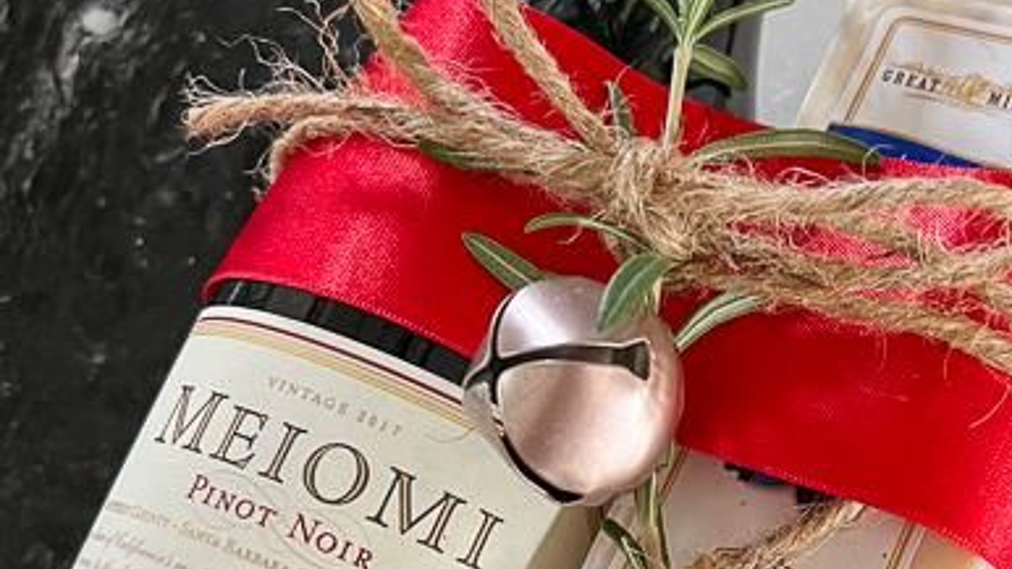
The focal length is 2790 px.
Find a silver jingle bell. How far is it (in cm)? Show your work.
Position in the image: (575, 392)
Endpoints: (502, 305), (646, 478)
Size in the image = √((646 - 502)² + (478 - 305)²) = 225 px
Real size ≈ 3.7 cm
Distance = focal length · real size / size in the image = 2790 · 3.7 / 225 = 45.9 cm
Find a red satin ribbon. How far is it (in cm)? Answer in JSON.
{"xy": [800, 360], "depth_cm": 49.5}
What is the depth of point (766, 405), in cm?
49.4
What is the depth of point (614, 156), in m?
0.475
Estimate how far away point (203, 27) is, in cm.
67.6
